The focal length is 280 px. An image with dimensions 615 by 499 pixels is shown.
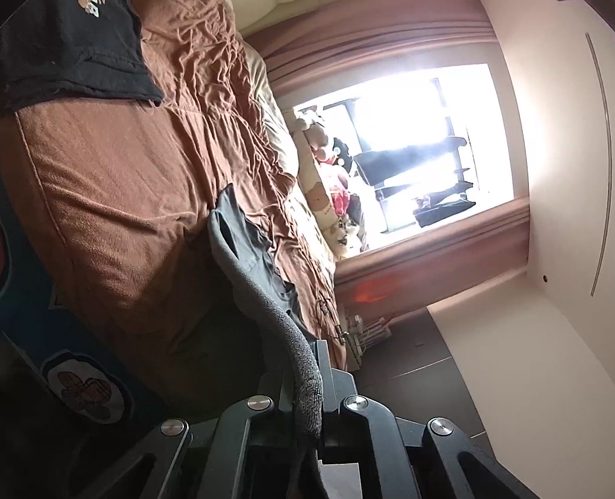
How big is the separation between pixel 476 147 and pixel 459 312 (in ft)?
5.362

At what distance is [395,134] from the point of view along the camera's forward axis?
96.32 inches

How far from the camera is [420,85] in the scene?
7.105 feet

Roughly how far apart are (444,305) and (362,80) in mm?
2100

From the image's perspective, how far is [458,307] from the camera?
7.619ft

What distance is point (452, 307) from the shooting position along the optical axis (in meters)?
2.362

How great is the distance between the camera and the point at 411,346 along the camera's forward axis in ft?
7.023

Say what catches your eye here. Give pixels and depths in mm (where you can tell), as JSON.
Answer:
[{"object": "grey sock", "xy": [256, 288]}, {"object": "brown bedspread", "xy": [121, 197], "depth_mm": 268}]

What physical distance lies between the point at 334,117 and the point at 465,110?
4.312 ft

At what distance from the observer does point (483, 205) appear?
229.8cm

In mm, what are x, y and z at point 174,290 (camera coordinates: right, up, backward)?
(-169, -49, -319)

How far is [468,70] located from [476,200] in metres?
1.323

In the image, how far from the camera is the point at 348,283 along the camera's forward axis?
220.8cm

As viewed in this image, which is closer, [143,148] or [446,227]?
[143,148]

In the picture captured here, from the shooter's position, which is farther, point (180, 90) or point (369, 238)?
point (369, 238)

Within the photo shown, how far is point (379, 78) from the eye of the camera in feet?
5.140

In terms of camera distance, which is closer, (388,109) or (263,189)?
(263,189)

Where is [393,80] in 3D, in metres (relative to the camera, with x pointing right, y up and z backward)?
(0.630, 1.271, -1.707)
